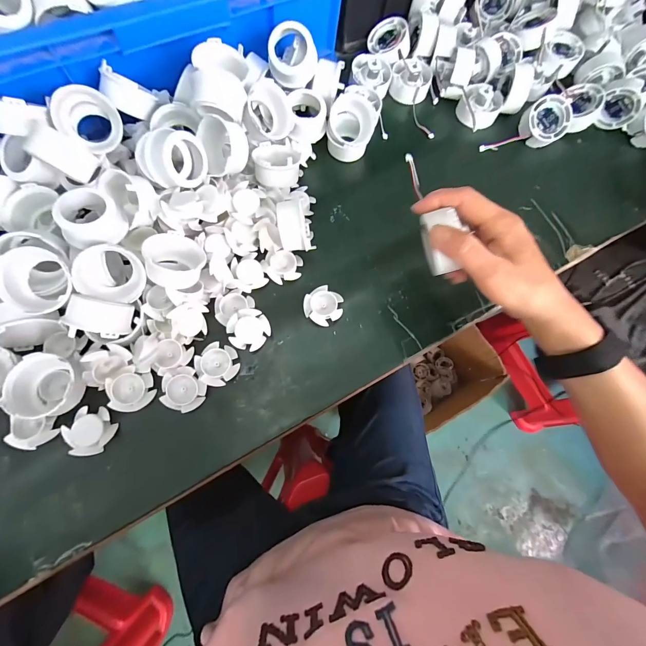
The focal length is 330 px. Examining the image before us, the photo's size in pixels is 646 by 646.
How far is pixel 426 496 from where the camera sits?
1.589 ft

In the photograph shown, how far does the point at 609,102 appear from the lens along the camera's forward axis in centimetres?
43.3

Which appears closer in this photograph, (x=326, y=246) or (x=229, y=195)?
(x=229, y=195)

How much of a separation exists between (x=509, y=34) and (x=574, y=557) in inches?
50.05

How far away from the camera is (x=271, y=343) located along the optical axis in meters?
0.336

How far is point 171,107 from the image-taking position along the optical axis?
339mm

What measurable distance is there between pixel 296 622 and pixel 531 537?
1.073 metres

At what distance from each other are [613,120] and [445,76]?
236mm

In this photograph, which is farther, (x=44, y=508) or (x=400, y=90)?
(x=400, y=90)

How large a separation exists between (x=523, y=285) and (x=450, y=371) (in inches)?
33.59

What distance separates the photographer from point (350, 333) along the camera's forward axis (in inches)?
13.76

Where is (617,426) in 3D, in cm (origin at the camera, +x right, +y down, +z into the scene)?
(24.4, 8.6, 27.0)

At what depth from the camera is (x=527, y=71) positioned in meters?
0.407

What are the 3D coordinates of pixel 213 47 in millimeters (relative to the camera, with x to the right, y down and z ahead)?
(-108, -271, 321)

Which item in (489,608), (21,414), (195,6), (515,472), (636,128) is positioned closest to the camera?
(489,608)

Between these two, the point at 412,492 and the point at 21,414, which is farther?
the point at 412,492

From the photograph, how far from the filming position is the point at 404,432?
0.523 metres

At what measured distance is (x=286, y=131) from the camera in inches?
14.47

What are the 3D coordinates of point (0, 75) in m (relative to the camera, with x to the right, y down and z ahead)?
(-0.288, -0.221, 0.291)

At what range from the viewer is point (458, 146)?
0.437 metres

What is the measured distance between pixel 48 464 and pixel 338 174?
43.3cm

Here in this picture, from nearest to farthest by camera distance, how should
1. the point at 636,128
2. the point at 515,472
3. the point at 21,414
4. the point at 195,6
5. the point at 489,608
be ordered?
the point at 489,608, the point at 21,414, the point at 195,6, the point at 636,128, the point at 515,472

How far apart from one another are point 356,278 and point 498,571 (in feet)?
0.892
